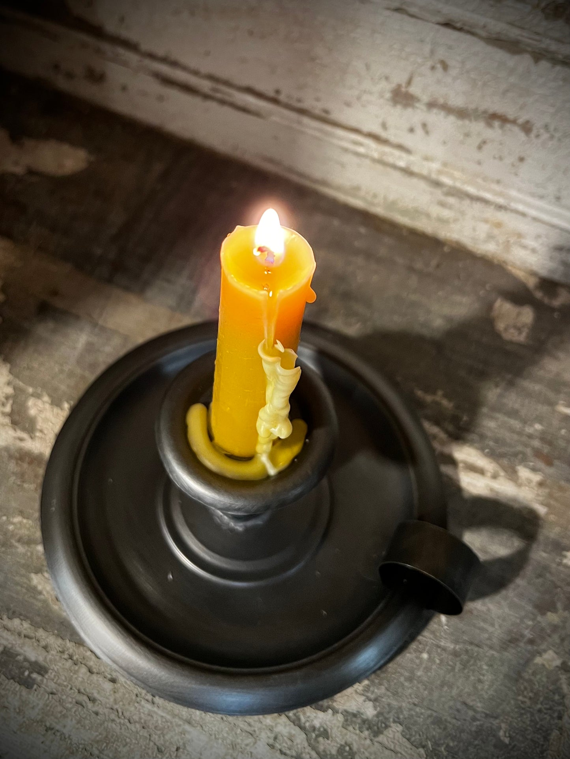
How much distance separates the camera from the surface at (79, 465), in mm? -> Around 350 mm.
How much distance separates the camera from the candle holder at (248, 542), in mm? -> Around 348 mm.
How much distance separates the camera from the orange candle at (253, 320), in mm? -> Around 267 mm.
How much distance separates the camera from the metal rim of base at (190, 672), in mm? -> Around 313 mm.
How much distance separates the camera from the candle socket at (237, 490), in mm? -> Around 293 mm.
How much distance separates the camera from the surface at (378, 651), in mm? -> Around 324 mm.
